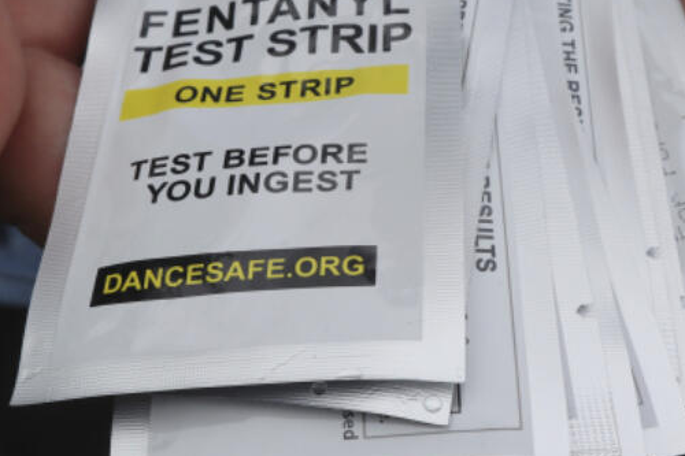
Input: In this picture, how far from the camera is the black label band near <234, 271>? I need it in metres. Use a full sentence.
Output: The z-distance from the camera to the black label band near <234, 271> is 0.15 metres.
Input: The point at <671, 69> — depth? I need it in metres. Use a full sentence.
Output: Seen from the camera, the point at <671, 69> lies at a depth of 0.18 metres.
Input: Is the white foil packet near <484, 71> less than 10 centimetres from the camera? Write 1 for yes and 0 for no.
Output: 0
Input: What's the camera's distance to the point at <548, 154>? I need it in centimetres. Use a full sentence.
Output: Measured from the camera, the point at <548, 154> is 17 centimetres away.
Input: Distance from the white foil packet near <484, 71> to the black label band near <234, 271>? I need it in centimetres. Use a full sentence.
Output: Taking depth into account, the black label band near <234, 271> and the white foil packet near <484, 71> are 5 centimetres apart.
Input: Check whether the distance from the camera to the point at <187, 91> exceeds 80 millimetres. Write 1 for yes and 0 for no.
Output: 1
